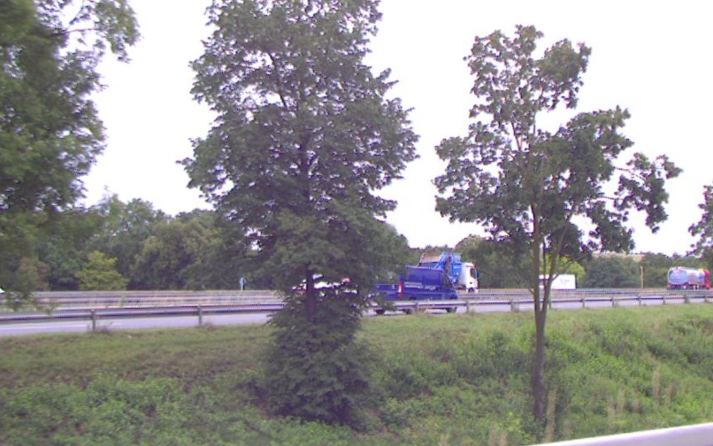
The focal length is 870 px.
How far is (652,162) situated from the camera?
26.8 metres

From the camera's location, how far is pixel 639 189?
2691cm

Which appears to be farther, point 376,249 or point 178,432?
point 376,249

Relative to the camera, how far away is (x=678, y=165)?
26356 mm

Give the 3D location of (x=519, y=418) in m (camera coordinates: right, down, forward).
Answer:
(4.78, 5.52, 25.65)

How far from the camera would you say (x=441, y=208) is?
29.2 metres

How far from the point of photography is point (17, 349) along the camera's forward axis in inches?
840

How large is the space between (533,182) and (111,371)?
13641mm

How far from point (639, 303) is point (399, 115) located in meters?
35.0

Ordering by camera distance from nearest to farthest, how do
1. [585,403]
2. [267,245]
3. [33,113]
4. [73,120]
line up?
[33,113]
[73,120]
[267,245]
[585,403]

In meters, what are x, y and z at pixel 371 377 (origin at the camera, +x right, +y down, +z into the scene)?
(0.46, 4.55, 26.62)

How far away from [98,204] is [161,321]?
10094 mm

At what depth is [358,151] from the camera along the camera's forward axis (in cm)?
2335

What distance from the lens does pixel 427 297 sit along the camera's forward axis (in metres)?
37.8

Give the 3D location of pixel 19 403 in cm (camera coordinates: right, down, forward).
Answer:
(-745, 382, 1878)

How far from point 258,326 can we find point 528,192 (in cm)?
955

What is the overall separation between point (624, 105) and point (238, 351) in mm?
14707

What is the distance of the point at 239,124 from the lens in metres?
21.8

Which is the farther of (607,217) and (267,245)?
(607,217)

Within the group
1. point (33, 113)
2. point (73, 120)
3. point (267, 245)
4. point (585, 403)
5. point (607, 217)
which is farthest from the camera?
point (585, 403)

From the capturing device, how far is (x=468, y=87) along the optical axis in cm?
2798

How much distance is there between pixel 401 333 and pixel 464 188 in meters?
7.18

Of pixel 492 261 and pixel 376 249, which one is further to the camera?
pixel 492 261
